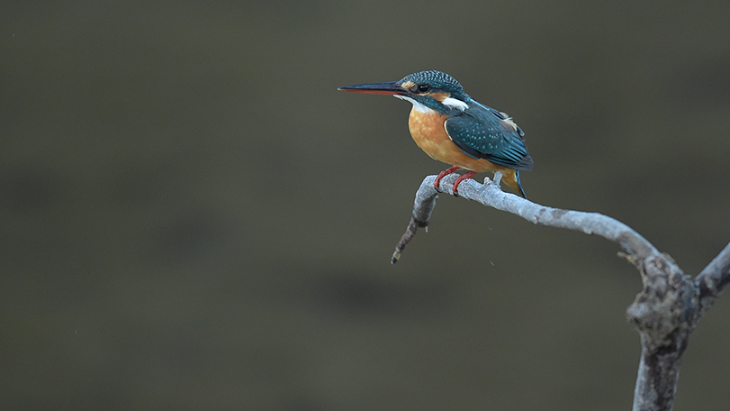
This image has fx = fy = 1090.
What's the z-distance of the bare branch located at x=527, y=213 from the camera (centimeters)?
57.8 cm
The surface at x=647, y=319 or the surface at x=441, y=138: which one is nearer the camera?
the surface at x=647, y=319
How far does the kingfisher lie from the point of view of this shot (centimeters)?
66.0 cm
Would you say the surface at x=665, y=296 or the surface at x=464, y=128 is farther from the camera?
the surface at x=464, y=128
